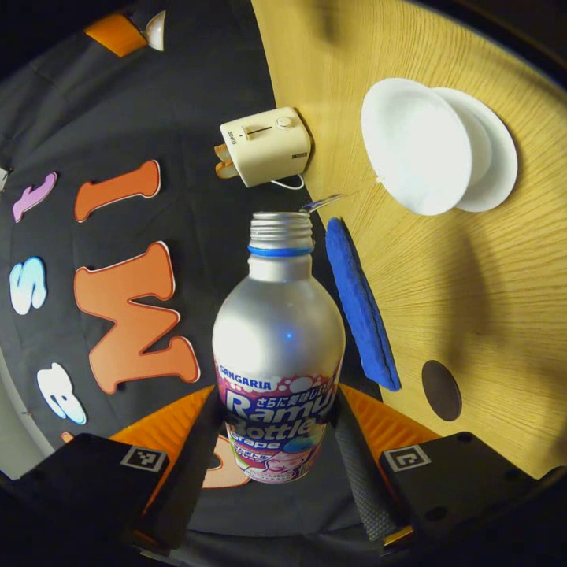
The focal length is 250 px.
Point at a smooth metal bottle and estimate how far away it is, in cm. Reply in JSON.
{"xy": [280, 327], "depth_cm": 9.1}
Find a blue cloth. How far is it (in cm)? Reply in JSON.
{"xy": [361, 309], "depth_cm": 39.5}
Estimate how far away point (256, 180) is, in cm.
47.8
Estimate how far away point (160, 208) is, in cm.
54.9
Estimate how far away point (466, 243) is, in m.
0.15
